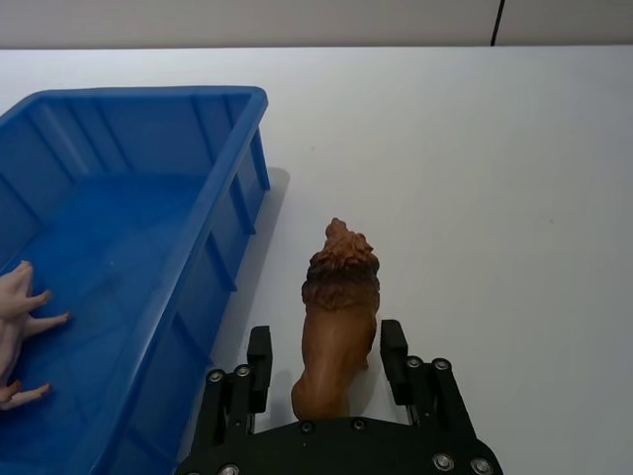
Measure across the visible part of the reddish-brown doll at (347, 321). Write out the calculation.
Physical span ≈ 3.2 cm
Edges: (304, 317), (376, 325)
Span in pixels = √((376 - 304)² + (325 - 317)²) = 72 px
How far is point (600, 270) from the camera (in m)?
0.231
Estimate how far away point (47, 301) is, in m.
0.240
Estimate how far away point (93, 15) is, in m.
0.506
